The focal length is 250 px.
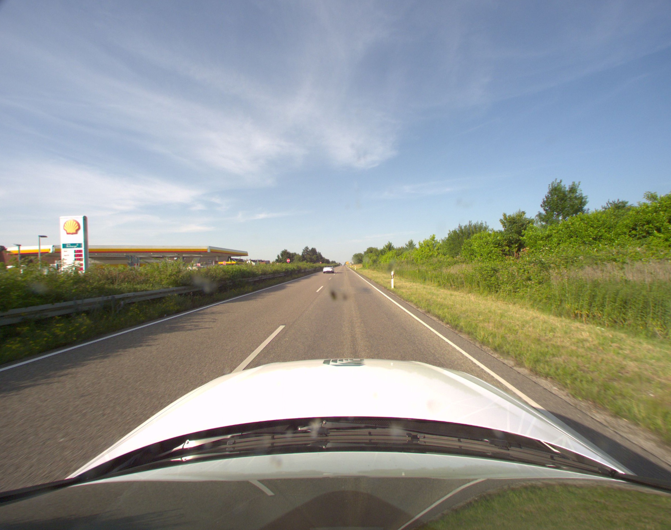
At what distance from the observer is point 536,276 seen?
11500mm

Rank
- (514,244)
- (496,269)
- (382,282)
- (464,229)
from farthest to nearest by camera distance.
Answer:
(464,229) → (514,244) → (382,282) → (496,269)

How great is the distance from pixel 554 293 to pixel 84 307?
46.0 feet

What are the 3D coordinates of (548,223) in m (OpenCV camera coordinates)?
(18.68, -3.50, 22.51)

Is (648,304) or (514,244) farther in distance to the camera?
(514,244)

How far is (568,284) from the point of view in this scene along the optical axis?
361 inches

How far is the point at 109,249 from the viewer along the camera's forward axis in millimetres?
38813

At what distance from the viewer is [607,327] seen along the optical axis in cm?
662

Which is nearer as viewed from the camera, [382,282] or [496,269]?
[496,269]

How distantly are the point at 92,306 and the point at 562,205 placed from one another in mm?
29689

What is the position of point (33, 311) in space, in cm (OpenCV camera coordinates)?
(-624, 96, 511)

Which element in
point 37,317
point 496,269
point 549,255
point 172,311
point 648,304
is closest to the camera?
point 37,317

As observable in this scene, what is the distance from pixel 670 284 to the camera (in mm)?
6803

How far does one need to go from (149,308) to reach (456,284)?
49.6ft

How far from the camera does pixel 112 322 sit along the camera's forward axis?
6.22m

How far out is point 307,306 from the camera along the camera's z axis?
9.32 m

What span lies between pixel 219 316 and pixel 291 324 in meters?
2.54

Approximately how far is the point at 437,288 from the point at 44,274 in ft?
52.7

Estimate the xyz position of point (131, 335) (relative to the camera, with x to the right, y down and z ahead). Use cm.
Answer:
(-467, 160, 562)

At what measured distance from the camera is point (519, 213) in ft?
92.4

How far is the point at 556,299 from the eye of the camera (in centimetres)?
848

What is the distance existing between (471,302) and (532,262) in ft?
23.2

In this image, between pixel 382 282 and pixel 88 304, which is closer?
pixel 88 304
